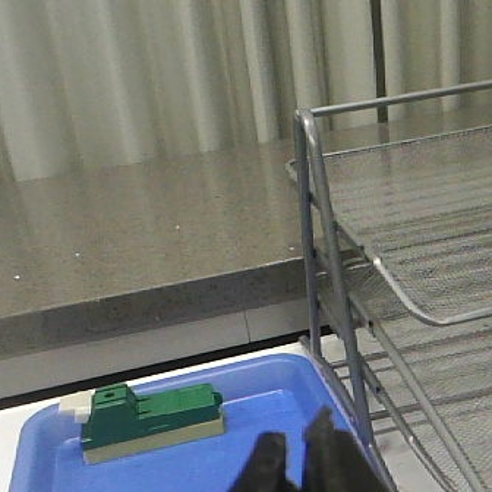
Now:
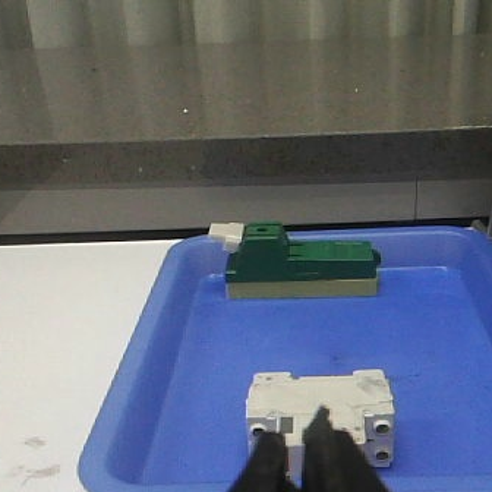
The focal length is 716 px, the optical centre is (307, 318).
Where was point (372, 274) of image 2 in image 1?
[217, 415]
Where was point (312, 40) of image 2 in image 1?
[130, 164]
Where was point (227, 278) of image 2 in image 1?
[84, 445]
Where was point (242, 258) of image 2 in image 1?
[94, 426]
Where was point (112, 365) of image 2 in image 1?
out of view
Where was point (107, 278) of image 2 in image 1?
out of view
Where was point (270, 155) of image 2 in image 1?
[106, 314]
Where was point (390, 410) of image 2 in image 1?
out of view
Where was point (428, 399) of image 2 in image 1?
out of view
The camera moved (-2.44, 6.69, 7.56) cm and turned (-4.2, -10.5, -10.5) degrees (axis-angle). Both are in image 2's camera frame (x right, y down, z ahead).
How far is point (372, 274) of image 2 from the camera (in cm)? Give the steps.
Match in image 1: (217, 415)
Lens distortion: small
With the camera's turn undone = (217, 415) rotated by (4.2, 10.5, 10.5) degrees = (337, 356)
Parallax in y = 356 - 274 = 82 px
Pixels from centre = 356 - 318 = 38 px
Depth = (focal length * move down - pixels from centre * move ahead) / parallax = (716 * 6.69 - 38 * 7.56) / 82 = (4790.04 - 287.28) / 82 = 4502.76 / 82 = 54.9 cm
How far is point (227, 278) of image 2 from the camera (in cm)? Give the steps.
Match in image 1: (84, 445)
Lens distortion: small
With the camera's turn undone = (84, 445) rotated by (4.2, 10.5, 10.5) degrees = (209, 359)
Parallax in y = 359 - 278 = 81 px
Pixels from centre = 359 - 318 = 41 px
Depth = (focal length * move down - pixels from centre * move ahead) / parallax = (716 * 6.69 - 41 * 7.56) / 81 = (4790.04 - 309.96) / 81 = 4480.08 / 81 = 55.3 cm
